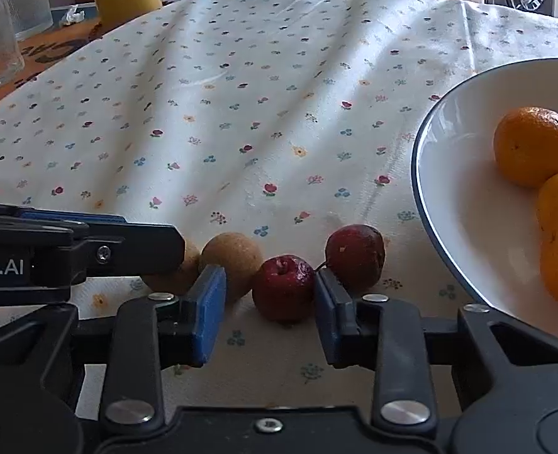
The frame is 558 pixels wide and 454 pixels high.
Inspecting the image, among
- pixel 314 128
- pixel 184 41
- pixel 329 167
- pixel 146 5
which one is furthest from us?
pixel 146 5

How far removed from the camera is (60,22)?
1.888 feet

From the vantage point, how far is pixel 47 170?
0.918 feet

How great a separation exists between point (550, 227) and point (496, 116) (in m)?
0.082

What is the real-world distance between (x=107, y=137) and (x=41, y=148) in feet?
0.176

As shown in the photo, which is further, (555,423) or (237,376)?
(237,376)

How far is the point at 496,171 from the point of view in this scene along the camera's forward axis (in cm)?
20.1

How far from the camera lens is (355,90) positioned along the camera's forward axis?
0.966 feet

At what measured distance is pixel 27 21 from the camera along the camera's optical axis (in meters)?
0.566

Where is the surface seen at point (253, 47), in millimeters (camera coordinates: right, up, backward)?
(-21, 150, -374)

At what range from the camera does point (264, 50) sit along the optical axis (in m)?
0.368

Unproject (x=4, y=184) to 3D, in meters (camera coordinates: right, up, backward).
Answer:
(-0.183, 0.023, -0.274)

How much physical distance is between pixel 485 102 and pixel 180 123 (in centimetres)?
17.9

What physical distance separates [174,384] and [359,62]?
24.9 cm

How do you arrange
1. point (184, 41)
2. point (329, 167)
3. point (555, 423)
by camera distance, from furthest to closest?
point (184, 41), point (329, 167), point (555, 423)

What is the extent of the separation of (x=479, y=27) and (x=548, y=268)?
287 millimetres

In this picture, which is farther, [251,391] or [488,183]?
[488,183]

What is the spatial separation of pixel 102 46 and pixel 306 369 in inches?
15.59

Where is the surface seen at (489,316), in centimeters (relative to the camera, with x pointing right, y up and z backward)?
(4.1, -1.9, -8.6)

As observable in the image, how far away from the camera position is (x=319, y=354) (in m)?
0.165

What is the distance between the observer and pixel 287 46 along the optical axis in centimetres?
36.8

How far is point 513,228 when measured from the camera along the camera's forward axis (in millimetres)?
181

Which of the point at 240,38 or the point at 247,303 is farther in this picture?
the point at 240,38
